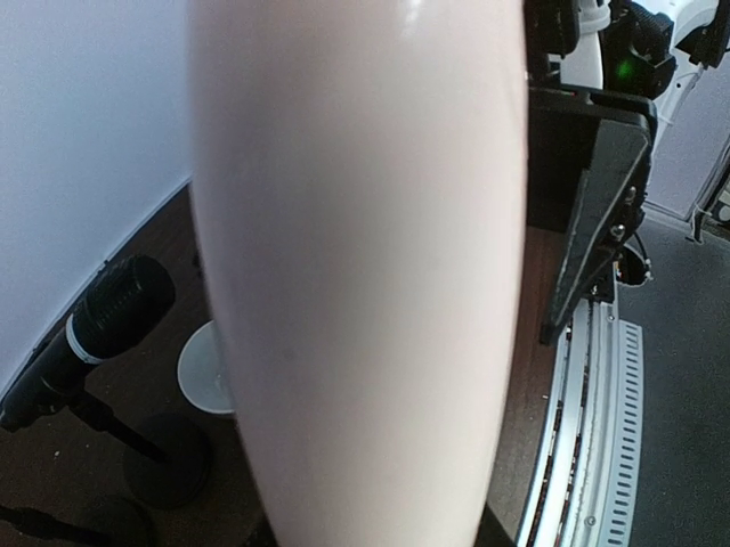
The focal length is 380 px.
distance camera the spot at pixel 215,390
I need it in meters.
About 0.385 m.
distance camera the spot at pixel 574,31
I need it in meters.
About 0.094 m.
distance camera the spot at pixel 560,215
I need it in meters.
About 0.162 m.
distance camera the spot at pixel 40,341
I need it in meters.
About 0.455 m.
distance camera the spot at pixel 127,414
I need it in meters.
About 0.389 m.
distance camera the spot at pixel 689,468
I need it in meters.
About 0.318 m.
